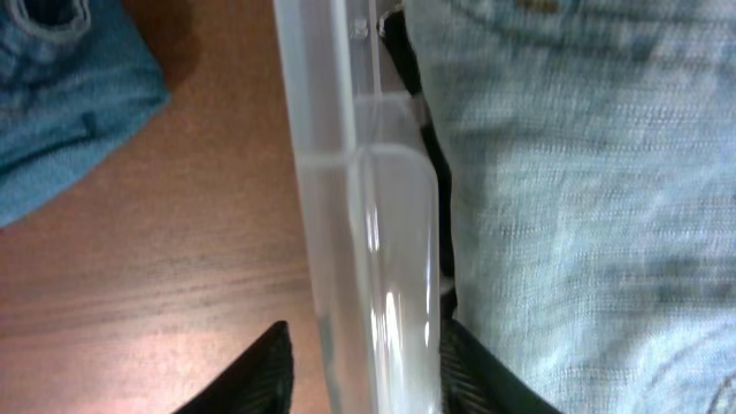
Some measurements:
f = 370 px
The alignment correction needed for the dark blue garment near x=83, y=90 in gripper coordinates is 112 millimetres left and 50 millimetres up.
